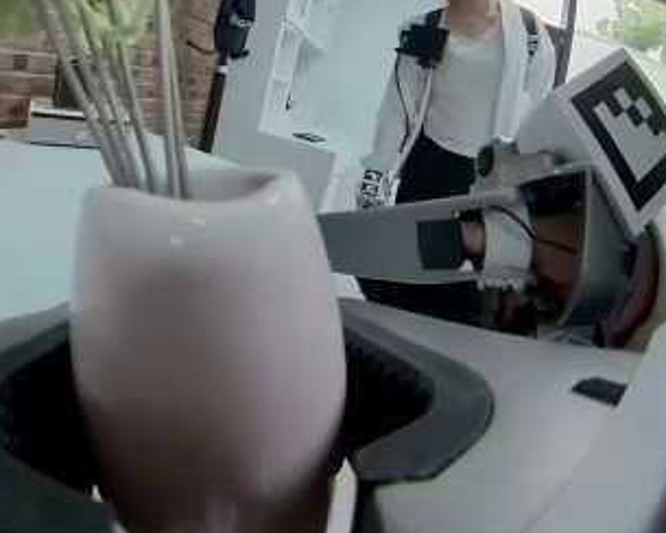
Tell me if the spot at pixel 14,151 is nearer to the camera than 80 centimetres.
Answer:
yes
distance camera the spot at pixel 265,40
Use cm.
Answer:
114.0 centimetres
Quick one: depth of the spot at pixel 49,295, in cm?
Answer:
25.0 centimetres
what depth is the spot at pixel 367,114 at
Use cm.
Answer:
235.5 centimetres
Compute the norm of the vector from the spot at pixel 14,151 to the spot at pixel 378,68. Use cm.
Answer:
238.1 centimetres
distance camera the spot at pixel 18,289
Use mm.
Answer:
233 millimetres
